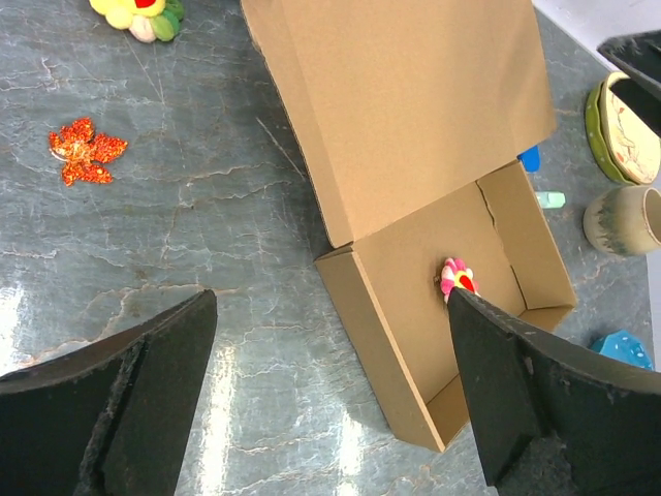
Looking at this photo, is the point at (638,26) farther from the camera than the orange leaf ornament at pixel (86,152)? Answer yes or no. yes
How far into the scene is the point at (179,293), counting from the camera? around 29.5cm
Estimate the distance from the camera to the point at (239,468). around 29.9cm
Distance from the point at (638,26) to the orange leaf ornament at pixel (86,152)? around 88.4cm
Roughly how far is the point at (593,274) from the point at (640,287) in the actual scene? around 16.3cm
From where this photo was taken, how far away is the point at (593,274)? around 61.9cm
